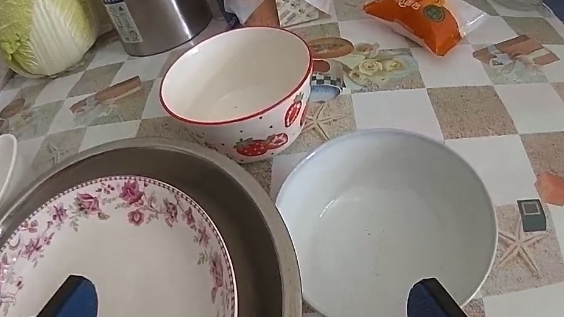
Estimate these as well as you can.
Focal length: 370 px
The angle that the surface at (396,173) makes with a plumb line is 37 degrees.
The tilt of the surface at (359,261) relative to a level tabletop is 7 degrees.
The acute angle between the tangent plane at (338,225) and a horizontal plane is 38 degrees.
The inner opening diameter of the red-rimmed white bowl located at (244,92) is 10.6 cm.
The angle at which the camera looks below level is 49 degrees.
